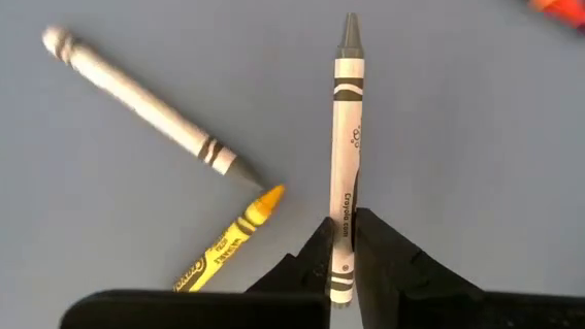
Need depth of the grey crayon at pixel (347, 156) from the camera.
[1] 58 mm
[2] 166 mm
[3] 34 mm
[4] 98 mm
4
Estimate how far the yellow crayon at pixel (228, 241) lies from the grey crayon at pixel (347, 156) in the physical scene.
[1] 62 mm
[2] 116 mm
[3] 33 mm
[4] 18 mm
1
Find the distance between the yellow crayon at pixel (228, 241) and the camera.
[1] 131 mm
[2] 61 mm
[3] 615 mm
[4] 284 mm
1
